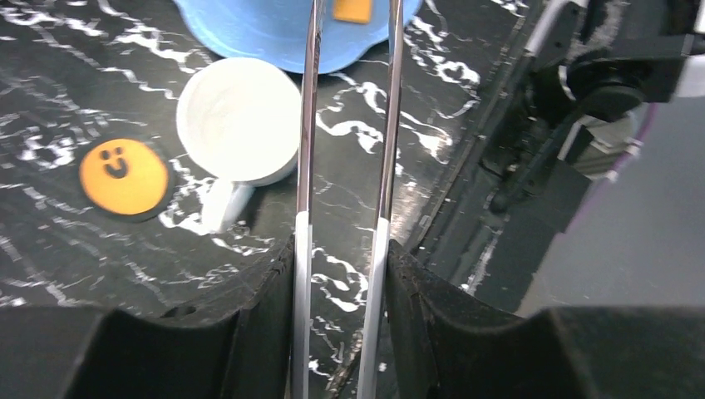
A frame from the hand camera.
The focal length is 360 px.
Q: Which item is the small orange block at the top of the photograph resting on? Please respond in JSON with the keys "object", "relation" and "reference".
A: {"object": "small orange block", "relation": "on", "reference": "blue dish-like item"}
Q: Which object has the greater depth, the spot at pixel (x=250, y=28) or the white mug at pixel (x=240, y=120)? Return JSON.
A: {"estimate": "spot at pixel (x=250, y=28)"}
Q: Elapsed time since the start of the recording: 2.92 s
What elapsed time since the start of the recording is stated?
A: 2.92 s
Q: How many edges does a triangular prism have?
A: Nine
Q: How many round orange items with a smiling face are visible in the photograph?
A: One
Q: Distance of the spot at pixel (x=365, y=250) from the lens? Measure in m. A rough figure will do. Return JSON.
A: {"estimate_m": 0.35}
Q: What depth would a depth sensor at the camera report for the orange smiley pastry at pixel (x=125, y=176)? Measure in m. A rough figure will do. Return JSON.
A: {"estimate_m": 0.33}
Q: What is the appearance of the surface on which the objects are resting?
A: Black with white marble-like veining
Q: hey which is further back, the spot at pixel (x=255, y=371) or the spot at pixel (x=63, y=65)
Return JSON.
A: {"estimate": "spot at pixel (x=63, y=65)"}
